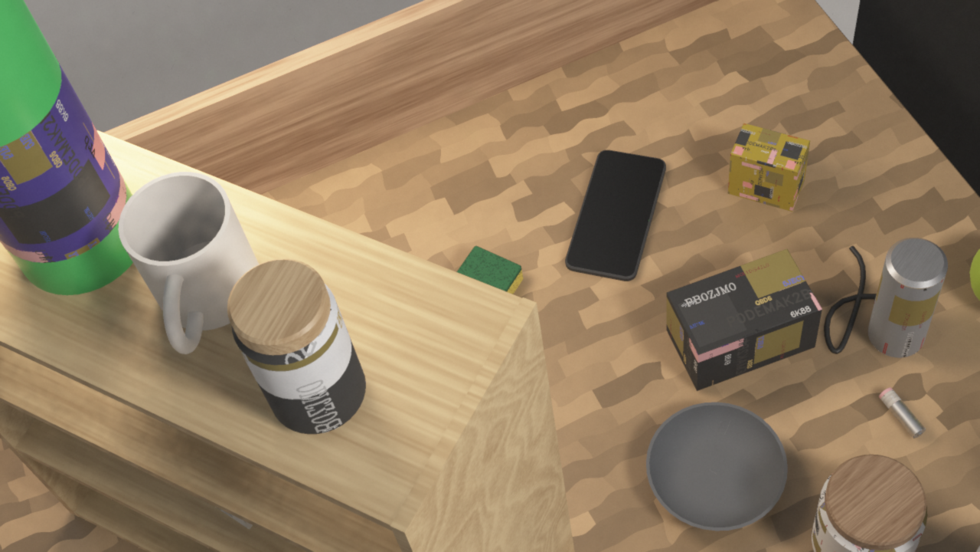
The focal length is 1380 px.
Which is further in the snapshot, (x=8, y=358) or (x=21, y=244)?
(x=8, y=358)

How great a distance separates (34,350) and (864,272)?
0.812m

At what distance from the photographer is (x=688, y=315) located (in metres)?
1.272

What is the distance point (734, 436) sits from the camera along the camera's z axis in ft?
4.180

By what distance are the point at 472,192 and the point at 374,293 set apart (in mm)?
591

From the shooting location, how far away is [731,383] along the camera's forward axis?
1312 millimetres

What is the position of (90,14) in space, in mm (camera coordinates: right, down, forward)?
(-807, -527, 2782)

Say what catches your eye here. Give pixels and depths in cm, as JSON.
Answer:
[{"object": "jar", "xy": [870, 507], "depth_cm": 112.7}, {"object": "phone", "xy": [615, 215], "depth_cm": 141.8}]

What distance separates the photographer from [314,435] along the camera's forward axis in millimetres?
835

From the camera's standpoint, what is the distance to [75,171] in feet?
2.721

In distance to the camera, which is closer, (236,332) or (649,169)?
(236,332)

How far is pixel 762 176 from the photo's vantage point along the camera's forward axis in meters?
1.379

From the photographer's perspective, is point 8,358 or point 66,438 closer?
point 8,358

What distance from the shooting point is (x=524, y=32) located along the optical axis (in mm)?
1472

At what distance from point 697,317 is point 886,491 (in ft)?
0.780

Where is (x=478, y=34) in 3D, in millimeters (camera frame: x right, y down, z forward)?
(-12, -253, 1445)

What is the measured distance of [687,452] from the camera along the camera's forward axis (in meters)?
1.274

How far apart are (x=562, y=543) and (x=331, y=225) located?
0.404m
